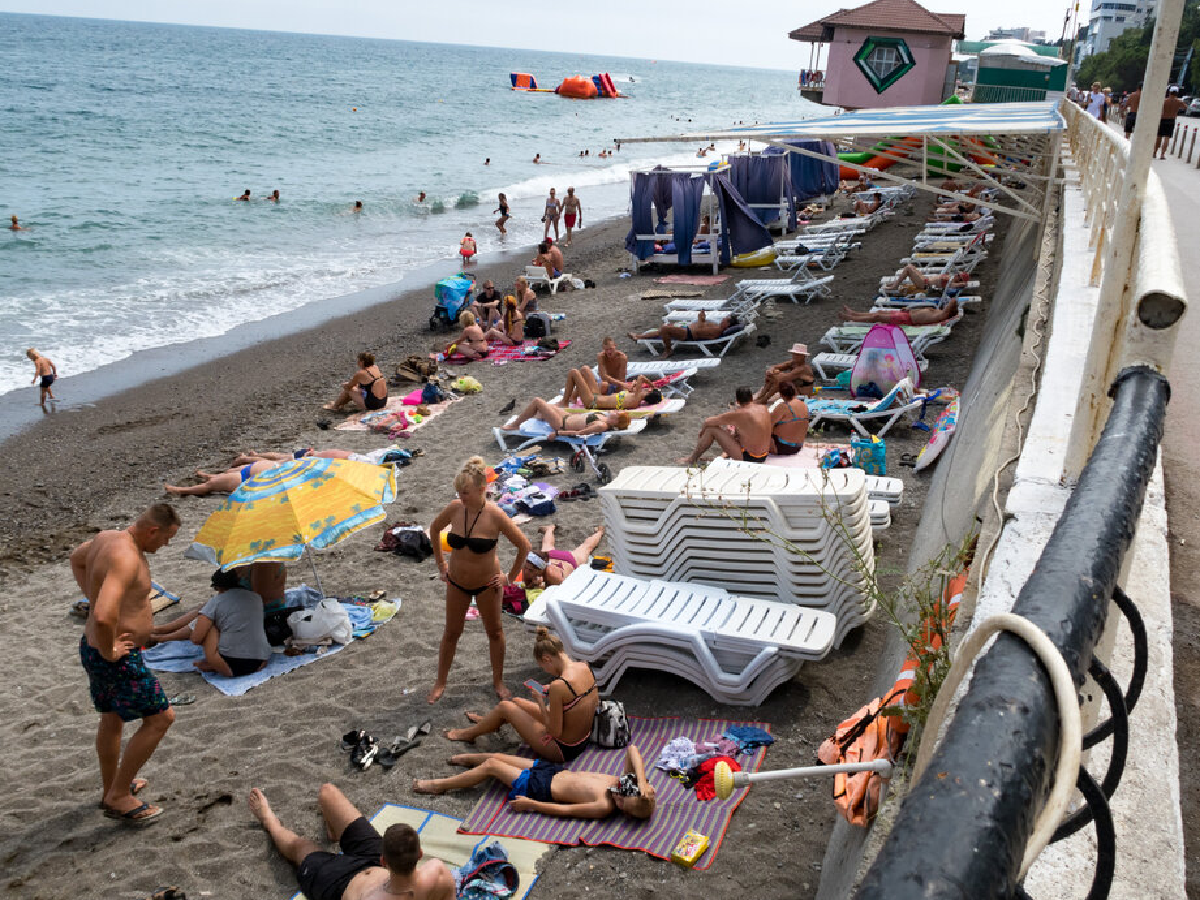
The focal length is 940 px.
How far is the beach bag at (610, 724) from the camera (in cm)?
486.7
